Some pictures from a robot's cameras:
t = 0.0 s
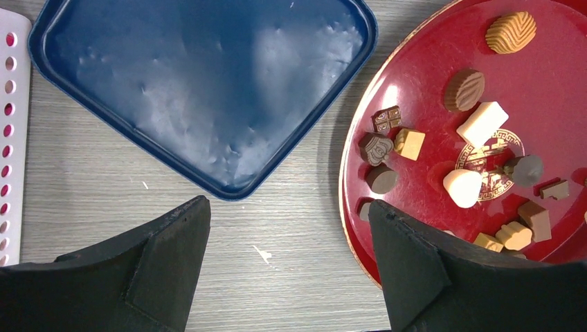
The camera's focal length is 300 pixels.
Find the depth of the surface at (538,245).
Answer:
31.5cm.
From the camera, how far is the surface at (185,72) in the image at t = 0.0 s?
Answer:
22.3cm.
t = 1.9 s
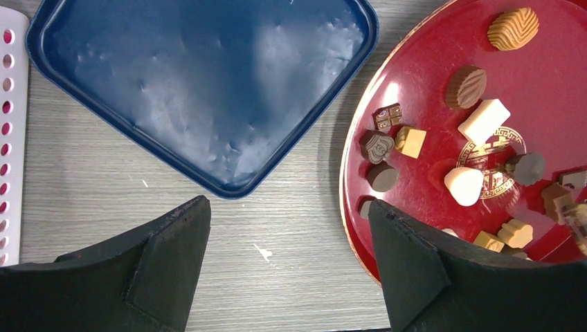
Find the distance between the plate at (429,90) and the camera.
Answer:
24.8cm.
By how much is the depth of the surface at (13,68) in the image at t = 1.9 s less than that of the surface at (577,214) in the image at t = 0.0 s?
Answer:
11.5cm.
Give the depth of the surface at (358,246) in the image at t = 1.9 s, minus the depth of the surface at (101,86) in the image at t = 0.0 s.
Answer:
4.9cm.
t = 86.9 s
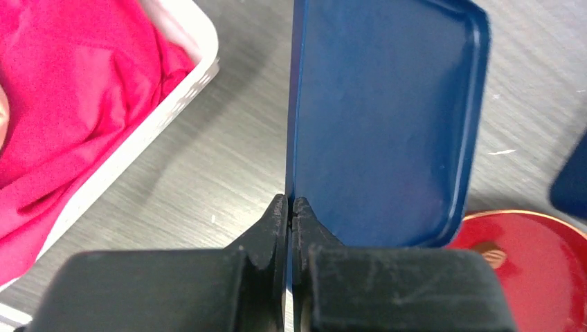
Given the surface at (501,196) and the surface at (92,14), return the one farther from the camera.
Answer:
The surface at (501,196).
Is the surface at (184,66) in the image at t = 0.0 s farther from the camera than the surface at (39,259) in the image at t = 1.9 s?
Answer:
No.
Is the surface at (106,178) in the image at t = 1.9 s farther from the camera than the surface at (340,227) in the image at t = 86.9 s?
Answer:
Yes.
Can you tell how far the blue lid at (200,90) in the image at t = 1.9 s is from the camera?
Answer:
22.7cm.
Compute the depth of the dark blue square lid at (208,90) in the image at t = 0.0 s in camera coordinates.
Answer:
22.9cm.
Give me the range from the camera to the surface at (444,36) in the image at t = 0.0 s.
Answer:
23.7cm.
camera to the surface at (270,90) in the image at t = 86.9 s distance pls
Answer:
26.5cm.
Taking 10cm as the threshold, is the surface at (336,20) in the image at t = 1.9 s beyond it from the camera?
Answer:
Yes.
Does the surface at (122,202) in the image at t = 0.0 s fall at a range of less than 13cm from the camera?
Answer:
No.
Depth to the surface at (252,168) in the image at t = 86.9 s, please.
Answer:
27.6cm.
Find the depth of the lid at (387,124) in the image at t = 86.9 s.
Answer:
20.3cm.
